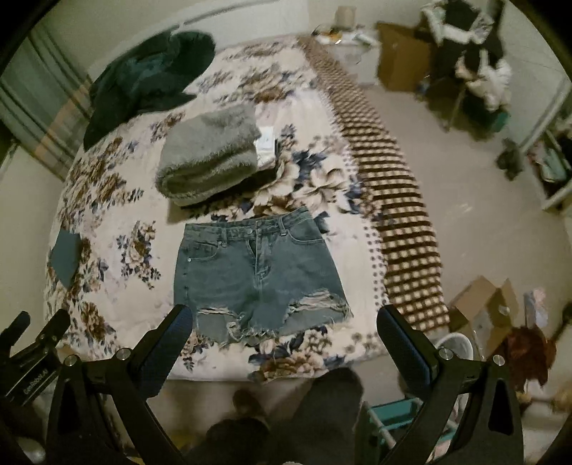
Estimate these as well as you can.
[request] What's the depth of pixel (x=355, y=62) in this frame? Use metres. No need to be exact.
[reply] It's 1.22 m away.
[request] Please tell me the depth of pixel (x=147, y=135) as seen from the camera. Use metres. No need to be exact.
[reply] 0.88 m.
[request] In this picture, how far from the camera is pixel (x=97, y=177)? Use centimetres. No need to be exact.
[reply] Somewhere near 85 cm.
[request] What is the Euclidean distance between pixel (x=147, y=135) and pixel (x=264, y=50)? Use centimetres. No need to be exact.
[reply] approx 93 cm
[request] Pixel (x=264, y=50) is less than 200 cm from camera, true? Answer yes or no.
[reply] yes
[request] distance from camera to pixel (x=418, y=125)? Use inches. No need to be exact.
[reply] Roughly 50 in.
